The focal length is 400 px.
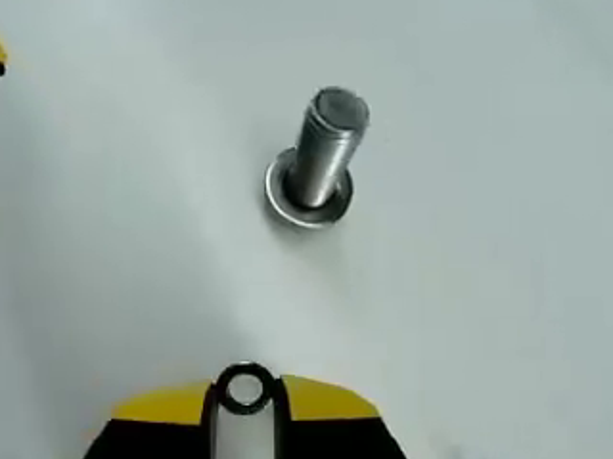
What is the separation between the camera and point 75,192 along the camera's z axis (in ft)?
0.536

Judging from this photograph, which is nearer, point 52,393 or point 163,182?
point 52,393

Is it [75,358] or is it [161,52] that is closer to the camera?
[75,358]

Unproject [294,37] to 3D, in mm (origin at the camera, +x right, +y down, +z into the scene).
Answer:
(-4, -112, 218)

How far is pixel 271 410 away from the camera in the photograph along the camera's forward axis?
0.485ft

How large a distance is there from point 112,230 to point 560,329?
0.230 m

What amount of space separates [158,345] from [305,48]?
174 mm

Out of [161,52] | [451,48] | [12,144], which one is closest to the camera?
[12,144]

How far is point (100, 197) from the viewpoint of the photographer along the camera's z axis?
16.5 centimetres

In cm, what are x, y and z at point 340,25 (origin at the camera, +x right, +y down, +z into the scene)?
(2.5, -12.5, 22.8)

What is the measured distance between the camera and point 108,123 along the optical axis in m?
0.179

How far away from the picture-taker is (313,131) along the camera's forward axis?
0.394ft

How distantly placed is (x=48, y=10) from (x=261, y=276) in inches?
8.96

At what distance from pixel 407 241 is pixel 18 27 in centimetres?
27.2

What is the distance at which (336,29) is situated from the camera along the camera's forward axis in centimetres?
22.6

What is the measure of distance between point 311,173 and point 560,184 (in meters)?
0.176

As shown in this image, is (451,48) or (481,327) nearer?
(481,327)

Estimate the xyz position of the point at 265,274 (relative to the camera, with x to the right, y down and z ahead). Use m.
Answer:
(-0.017, 0.019, 0.167)

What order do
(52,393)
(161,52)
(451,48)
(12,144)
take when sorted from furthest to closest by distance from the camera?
1. (451,48)
2. (161,52)
3. (12,144)
4. (52,393)

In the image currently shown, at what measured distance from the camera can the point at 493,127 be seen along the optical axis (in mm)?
220

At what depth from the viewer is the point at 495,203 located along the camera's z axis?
0.200 metres

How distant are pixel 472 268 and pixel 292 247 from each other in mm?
89

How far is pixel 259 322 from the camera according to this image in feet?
0.523
